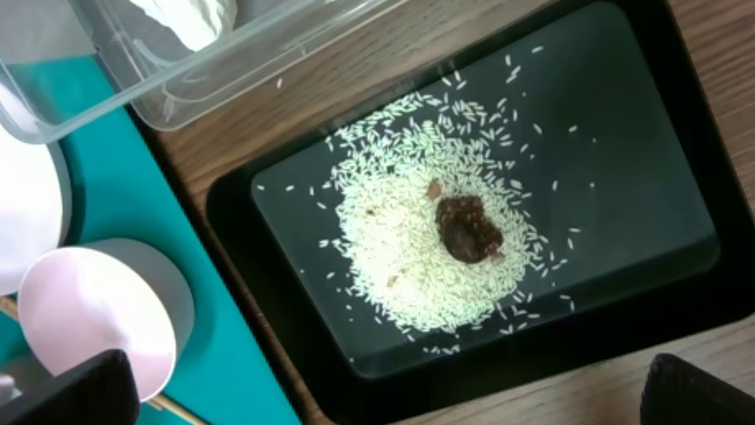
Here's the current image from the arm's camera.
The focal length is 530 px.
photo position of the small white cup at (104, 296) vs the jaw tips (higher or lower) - higher
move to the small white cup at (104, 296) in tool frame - left 20.7 centimetres, down 16.1 centimetres, forward 24.4 centimetres
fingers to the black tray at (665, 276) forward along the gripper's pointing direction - 19.0 centimetres
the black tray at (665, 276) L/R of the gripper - right
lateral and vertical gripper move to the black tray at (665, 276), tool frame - right 16.3 centimetres, down 10.6 centimetres
